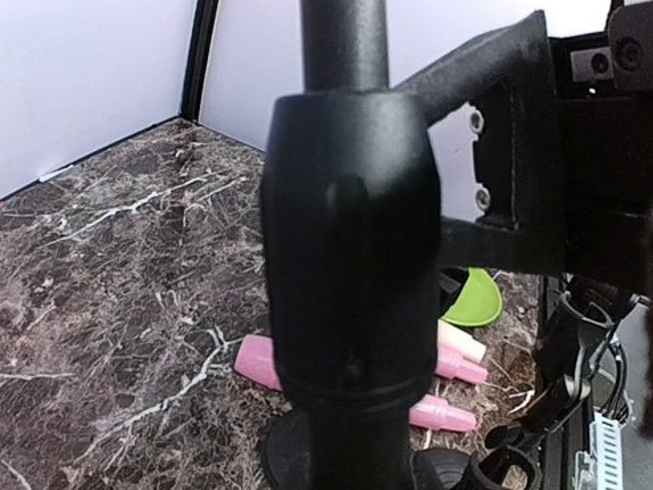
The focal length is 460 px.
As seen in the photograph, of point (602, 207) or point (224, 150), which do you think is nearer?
point (602, 207)

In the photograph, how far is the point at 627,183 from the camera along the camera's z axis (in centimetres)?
9.5

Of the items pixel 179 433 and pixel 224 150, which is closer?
pixel 179 433

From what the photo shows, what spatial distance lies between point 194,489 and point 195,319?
0.599ft

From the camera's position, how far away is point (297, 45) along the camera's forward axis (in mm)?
747

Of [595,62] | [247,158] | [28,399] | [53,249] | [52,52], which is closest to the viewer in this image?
[595,62]

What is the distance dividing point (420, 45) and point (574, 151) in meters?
0.635

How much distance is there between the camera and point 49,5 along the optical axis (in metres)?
0.463

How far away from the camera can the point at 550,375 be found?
0.261 meters

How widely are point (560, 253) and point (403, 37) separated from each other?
65.3 cm

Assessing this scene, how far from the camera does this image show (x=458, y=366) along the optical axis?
1.498 feet

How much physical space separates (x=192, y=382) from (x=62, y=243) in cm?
24.5

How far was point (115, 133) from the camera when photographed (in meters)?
0.714

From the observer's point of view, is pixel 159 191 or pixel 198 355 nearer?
pixel 198 355

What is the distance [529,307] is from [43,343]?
23.94 inches

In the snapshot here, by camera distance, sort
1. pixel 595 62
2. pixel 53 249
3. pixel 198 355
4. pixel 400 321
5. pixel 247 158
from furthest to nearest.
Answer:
pixel 247 158, pixel 53 249, pixel 198 355, pixel 595 62, pixel 400 321

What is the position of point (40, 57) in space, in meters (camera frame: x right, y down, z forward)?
(-0.388, -0.246, 0.492)

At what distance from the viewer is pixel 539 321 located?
588 mm

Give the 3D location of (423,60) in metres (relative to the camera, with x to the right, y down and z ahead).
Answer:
(0.153, -0.296, 0.677)

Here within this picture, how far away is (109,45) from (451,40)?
0.533 metres

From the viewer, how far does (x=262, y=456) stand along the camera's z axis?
1.144ft

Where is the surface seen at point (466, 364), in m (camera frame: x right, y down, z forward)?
(0.149, 0.129, 0.460)

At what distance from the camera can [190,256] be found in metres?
0.526
